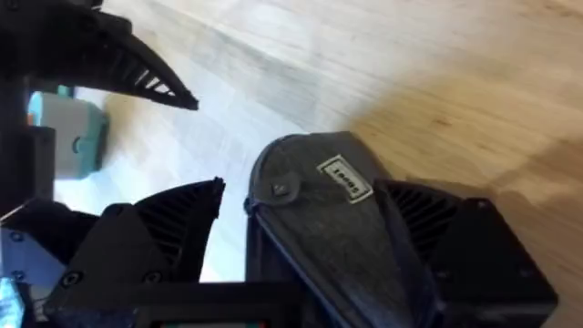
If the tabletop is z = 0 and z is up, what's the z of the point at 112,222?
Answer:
189 mm
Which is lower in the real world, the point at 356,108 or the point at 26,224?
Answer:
The point at 356,108
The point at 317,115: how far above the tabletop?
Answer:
0 mm
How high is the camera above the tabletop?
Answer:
240 mm
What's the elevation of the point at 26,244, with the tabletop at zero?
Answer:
174 mm
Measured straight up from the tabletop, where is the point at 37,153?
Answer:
171 mm
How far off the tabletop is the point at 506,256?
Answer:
130 mm
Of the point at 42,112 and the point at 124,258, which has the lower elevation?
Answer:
The point at 42,112
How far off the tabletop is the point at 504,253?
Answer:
129 mm
